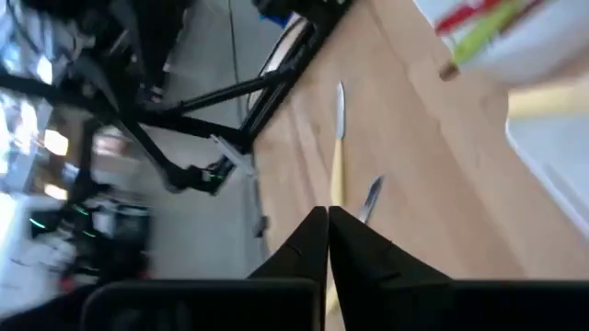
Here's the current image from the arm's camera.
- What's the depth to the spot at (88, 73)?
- 30.5 cm
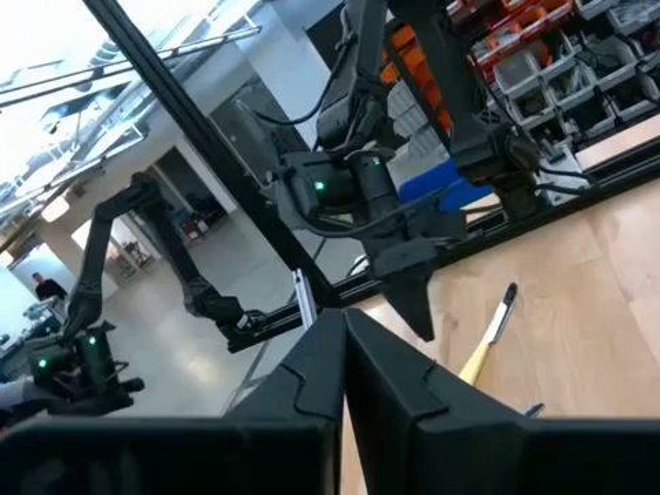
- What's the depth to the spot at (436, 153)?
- 285.8 cm
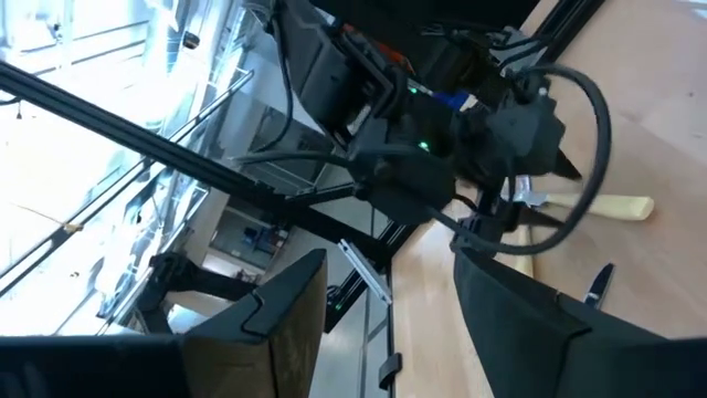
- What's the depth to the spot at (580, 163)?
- 37.4 cm
